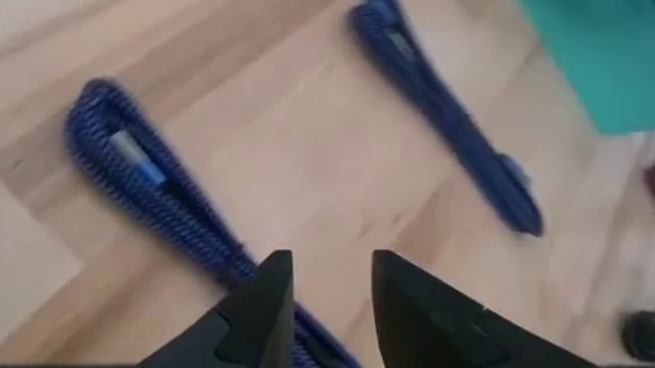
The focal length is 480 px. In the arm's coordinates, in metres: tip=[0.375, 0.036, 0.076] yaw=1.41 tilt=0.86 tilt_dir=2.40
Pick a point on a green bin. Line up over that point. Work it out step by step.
Green bin: pixel (619, 12)
Where the gripper would land: (202, 306)
Gap right in the image ≈ 0.247 m
Gap up in the image ≈ 0.192 m
Image right, in the arm's axes = (cos(yaw), sin(yaw)) = (cos(1.41), sin(1.41)) = (0.160, 0.987)
Image up, in the arm's axes = (-sin(yaw), cos(yaw)) = (-0.987, 0.160)
Move = gap right × image right + gap up × image up = 0.247 × (0.160, 0.987) + 0.192 × (-0.987, 0.160) = (-0.150, 0.275) m
Target = tip + move = (0.375, 0.036) + (-0.150, 0.275) = (0.225, 0.311) m
Distance to move = √((-0.150)² + 0.275²) = 0.313 m
Already lined up (within 0.02 m)? 0.313 ≥ 0.02, so no
